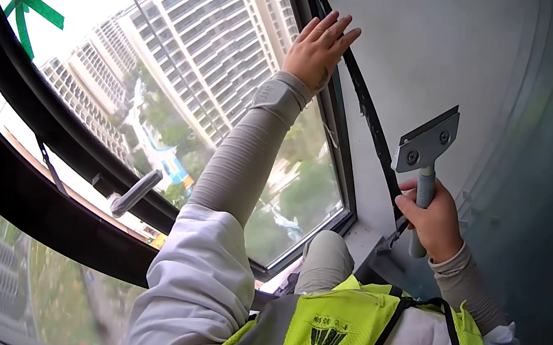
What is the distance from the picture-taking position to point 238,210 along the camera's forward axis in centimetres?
30.4

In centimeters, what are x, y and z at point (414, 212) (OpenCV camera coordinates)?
(16.9, 5.2, 27.1)

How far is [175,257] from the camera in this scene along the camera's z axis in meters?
0.220

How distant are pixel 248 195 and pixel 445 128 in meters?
0.253

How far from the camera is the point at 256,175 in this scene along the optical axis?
0.319 m

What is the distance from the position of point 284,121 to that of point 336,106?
1.058ft

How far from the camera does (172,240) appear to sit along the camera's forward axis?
9.38 inches

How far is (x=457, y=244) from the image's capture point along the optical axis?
23.6cm

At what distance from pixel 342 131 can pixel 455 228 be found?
0.473 m

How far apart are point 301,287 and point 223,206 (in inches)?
16.52

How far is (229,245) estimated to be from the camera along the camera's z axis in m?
0.262

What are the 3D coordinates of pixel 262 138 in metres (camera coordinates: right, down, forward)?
(-0.018, -0.044, 0.315)

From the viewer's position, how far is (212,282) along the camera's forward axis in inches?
7.96

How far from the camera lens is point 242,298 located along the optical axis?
0.239 metres

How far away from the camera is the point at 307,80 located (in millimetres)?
334

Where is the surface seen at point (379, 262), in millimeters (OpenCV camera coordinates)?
(538, 486, 1180)
